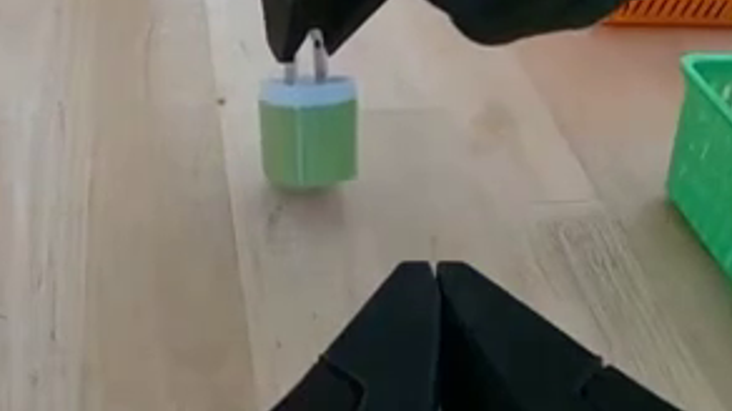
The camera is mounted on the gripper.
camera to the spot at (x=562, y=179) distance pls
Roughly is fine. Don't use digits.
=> Thirty-two centimetres.
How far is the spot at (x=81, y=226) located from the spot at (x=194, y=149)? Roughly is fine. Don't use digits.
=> Five centimetres.
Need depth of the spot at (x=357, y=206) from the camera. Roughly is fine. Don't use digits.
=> Twenty-nine centimetres.
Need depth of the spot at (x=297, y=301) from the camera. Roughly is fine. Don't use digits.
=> Twenty-six centimetres.
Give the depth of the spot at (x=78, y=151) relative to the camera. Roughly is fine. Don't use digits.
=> Twenty-nine centimetres.
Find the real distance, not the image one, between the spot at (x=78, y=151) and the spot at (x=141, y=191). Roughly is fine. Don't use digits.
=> Three centimetres.
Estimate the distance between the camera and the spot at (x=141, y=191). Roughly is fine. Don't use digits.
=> Twenty-eight centimetres.
